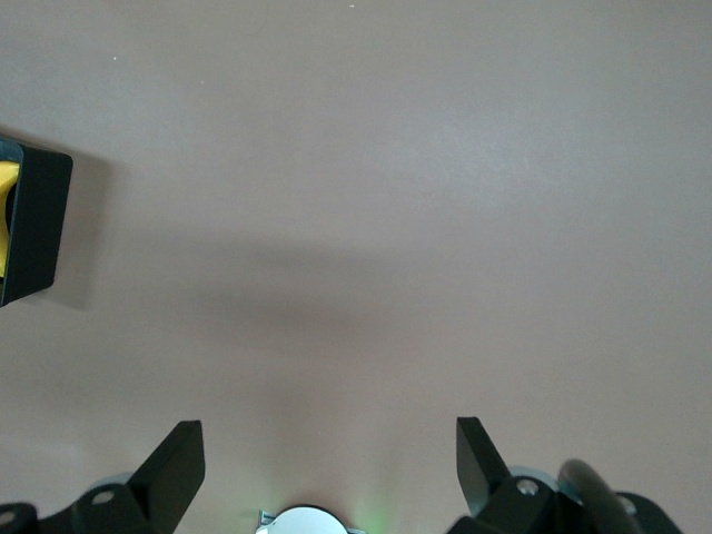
Question: From where this photo was taken, how far away is the spot at pixel (510, 110), in centimetres?
Answer: Somewhere near 59.2 centimetres.

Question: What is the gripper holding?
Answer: The gripper isn't holding anything.

Question: Give the depth of the box near (33, 229) relative to the camera. (in centimetres)
Answer: Its depth is about 62.1 centimetres.

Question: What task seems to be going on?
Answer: Unclear; the open gripper is over a mostly bare surface.

Question: farther from camera: the spot at pixel (446, 482) or the spot at pixel (572, 101)?
Answer: The spot at pixel (446, 482) sits farther back.

Question: I'd like the distance from the camera to the spot at pixel (322, 51). (in centimetres)
Answer: Roughly 60.5 centimetres.

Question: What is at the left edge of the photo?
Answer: It is a dark box-like object with something yellow inside.

